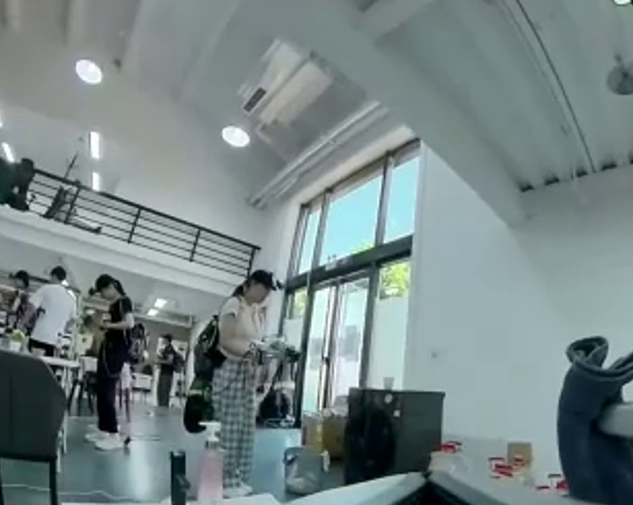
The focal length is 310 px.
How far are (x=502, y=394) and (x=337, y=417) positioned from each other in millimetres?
1686

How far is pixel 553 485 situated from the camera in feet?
3.594

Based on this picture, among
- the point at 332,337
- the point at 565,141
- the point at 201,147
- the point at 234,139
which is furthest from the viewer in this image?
the point at 201,147

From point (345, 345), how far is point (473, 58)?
372.9cm

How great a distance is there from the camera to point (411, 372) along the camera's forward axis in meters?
2.846

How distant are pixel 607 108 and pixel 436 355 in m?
2.467

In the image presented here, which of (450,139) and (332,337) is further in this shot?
(332,337)

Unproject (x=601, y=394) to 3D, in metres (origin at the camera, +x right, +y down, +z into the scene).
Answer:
(0.182, 0.087, 0.131)

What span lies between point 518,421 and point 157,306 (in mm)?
7894

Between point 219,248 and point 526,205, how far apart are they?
20.133 feet

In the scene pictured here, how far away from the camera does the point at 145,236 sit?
635.4cm

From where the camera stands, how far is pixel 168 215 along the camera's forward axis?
6673 mm

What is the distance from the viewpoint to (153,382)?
6485 mm

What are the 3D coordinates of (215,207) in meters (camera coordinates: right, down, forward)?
(-2.216, -1.015, 7.214)

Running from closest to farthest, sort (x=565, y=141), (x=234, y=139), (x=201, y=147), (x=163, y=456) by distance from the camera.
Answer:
(x=565, y=141) < (x=163, y=456) < (x=234, y=139) < (x=201, y=147)

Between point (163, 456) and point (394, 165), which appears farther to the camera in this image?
point (394, 165)

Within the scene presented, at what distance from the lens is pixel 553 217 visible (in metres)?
2.140

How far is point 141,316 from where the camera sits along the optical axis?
7.414 m

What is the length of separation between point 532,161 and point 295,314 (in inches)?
178.42

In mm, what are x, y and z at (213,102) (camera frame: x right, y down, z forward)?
(-2149, -3030, 6459)

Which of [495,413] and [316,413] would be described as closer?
[495,413]

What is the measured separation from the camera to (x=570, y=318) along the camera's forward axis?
68.86 inches

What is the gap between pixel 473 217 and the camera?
288.9 centimetres
